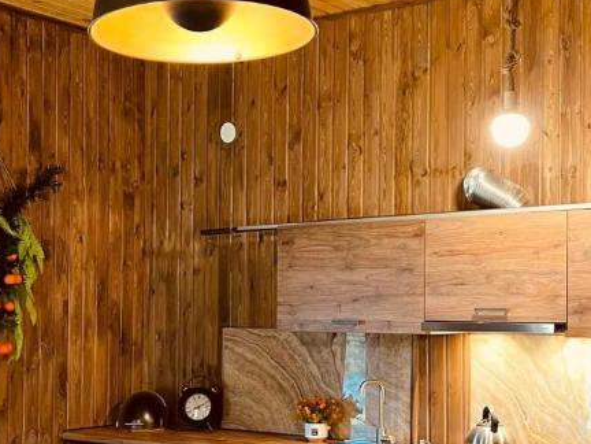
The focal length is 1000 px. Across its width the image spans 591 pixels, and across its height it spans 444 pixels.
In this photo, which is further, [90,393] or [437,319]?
[90,393]

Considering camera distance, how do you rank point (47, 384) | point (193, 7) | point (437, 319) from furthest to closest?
point (47, 384), point (437, 319), point (193, 7)

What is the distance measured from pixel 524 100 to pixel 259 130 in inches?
58.7

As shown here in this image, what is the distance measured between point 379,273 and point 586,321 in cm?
97

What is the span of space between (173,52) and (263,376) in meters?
3.00

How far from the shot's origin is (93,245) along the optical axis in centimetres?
533

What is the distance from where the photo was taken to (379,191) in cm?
487

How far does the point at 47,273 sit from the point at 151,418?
2.99ft

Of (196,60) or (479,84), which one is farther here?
(479,84)

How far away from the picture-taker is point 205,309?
5.48m

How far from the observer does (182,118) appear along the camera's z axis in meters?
5.63

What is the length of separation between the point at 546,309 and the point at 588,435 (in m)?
0.65

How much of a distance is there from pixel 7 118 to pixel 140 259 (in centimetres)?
107

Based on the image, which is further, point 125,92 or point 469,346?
point 125,92

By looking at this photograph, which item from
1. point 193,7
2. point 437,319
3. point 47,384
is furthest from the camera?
point 47,384

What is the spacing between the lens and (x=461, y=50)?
15.3 ft

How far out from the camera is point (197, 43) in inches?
93.3

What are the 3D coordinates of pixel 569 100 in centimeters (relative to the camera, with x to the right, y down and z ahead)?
(118, -52, 433)

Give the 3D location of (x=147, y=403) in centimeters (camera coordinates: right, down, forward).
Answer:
(-77, 95, 522)

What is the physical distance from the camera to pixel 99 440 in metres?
4.92

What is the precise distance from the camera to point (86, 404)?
17.2ft

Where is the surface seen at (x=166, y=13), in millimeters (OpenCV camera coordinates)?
(-285, -459, 2279)

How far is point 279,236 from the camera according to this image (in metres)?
4.81
